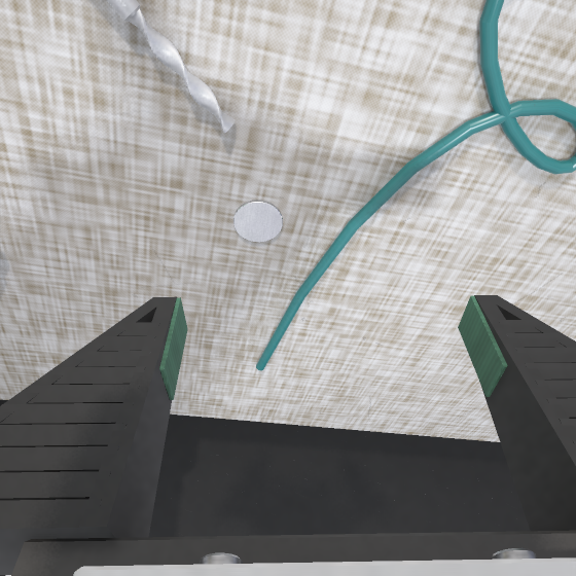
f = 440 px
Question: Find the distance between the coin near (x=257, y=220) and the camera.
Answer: 20.4cm

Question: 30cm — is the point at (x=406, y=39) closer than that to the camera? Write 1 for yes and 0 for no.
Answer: 1

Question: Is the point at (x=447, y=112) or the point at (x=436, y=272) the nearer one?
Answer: the point at (x=447, y=112)

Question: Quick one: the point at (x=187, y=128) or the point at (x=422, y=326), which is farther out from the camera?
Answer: the point at (x=422, y=326)

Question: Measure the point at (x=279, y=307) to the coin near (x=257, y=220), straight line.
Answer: 6.3cm

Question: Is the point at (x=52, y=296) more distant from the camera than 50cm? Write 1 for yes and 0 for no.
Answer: 0

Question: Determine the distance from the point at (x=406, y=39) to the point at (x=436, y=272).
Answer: 11.9cm

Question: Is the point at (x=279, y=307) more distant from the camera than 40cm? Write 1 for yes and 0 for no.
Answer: 0

